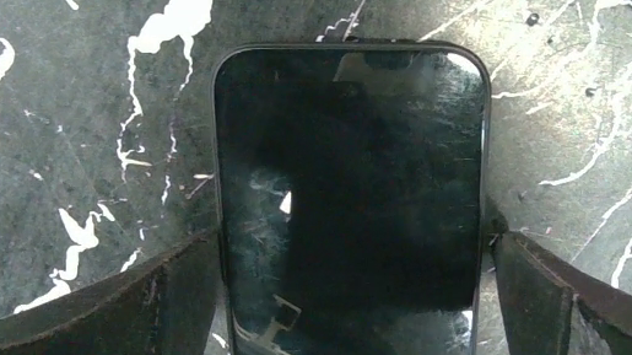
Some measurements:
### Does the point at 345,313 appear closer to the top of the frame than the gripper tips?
No.

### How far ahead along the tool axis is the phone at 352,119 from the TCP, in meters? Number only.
0.016

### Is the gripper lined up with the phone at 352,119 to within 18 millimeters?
No.

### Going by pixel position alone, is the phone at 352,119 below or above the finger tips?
Above.

